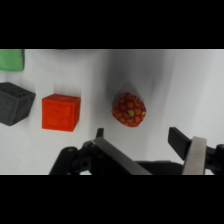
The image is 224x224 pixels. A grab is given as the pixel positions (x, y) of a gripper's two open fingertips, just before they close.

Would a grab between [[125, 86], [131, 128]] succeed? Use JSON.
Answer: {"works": true}

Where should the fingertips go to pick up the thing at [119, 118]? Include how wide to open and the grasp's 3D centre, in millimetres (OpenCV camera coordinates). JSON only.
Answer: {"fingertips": [[111, 121], [145, 96]], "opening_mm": 81, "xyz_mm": [30, -8, 235]}

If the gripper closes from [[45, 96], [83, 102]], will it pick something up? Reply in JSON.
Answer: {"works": true}

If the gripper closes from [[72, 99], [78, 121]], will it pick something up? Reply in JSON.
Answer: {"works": false, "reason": "too_narrow"}

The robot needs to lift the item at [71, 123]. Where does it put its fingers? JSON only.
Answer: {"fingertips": [[40, 101], [86, 108]]}

